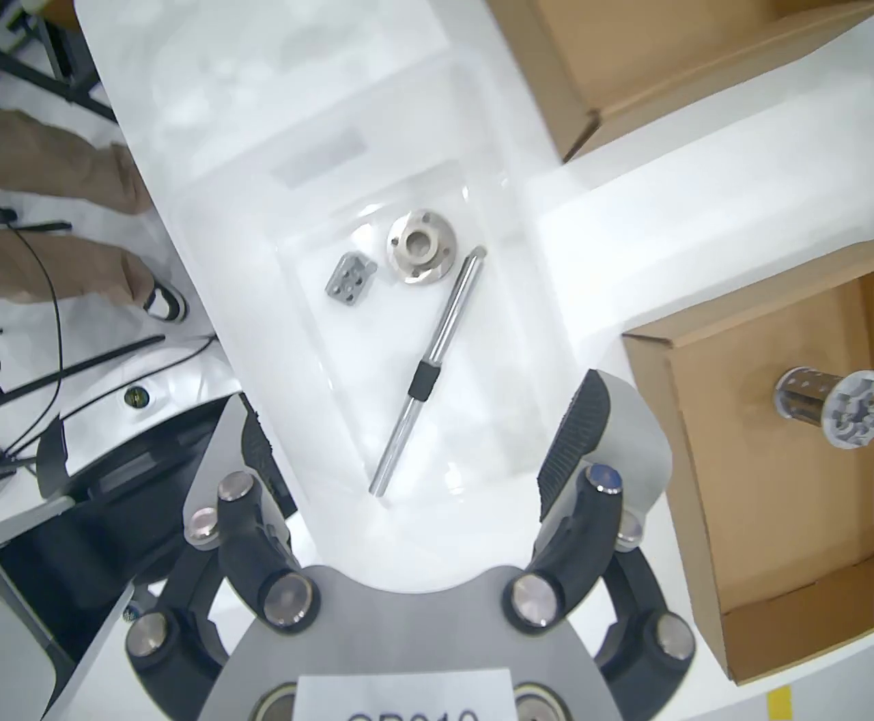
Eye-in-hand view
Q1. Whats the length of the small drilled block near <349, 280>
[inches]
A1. About 1.8 in.

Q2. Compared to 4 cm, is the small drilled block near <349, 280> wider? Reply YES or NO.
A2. NO.

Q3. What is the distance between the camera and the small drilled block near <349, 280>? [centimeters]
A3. About 27.5 cm.

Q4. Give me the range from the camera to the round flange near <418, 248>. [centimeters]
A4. About 26.7 cm.

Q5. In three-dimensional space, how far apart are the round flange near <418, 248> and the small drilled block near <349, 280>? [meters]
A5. About 0.063 m.

